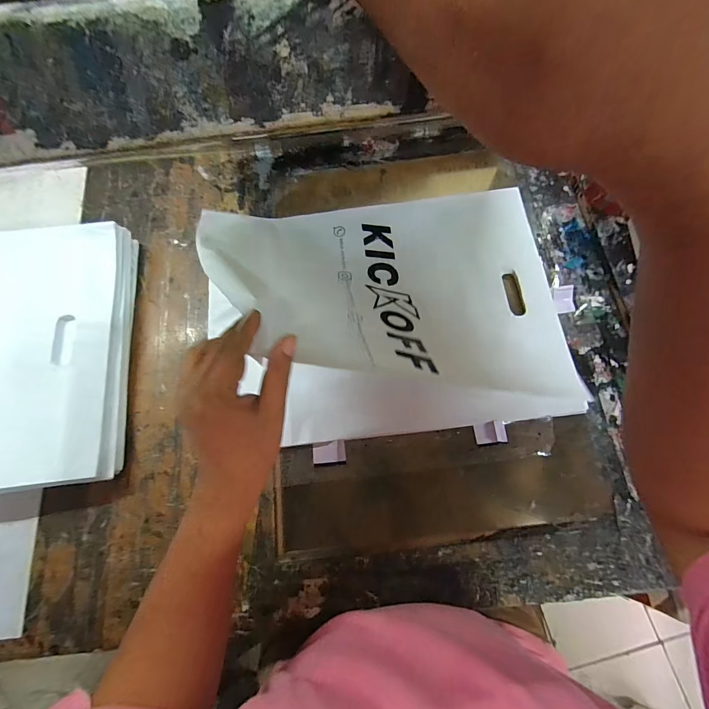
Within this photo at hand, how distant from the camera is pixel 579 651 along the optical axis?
1025mm

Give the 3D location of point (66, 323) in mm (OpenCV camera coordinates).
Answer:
(-386, -41, 469)

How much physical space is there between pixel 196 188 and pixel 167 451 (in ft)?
1.43

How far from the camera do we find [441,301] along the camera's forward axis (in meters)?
0.51

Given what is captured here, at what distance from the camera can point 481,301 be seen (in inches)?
20.02

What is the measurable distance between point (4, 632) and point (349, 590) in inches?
15.85

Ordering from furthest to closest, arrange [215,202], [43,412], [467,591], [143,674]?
[215,202], [43,412], [467,591], [143,674]

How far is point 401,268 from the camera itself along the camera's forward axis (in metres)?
0.53

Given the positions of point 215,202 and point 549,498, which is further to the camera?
point 215,202

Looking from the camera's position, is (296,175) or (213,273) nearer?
(213,273)

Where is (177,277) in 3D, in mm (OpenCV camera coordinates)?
(-281, -122, 555)

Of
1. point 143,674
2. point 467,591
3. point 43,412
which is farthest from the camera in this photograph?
point 43,412

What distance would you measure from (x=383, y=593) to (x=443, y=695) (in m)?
0.19

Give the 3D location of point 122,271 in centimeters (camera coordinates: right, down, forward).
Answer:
(-33.8, -12.1, 50.9)

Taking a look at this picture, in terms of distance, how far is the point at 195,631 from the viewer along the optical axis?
29.1 cm

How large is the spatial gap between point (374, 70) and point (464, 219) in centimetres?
48.5

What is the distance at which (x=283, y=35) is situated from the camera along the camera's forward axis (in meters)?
0.10

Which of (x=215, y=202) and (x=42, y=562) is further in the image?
(x=215, y=202)

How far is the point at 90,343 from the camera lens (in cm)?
46.9

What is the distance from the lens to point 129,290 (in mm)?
518

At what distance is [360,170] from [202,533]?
1.916 ft

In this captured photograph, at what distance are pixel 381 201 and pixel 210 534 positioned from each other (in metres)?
0.52

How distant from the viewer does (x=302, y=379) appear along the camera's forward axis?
0.46 m
